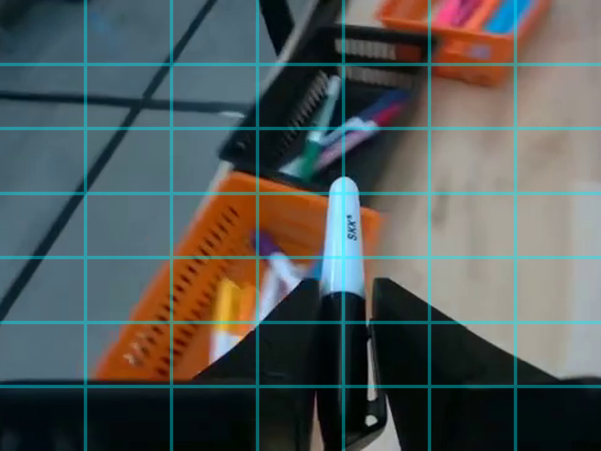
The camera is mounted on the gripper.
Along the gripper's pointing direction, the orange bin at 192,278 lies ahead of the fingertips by one hundred forty millimetres.
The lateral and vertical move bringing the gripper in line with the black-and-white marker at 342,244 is two millimetres left and fifteen millimetres up.
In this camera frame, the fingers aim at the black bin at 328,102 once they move up.
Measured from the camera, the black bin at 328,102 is three hundred forty-six millimetres away.
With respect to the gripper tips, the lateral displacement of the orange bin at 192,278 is eighty-eight millimetres left.
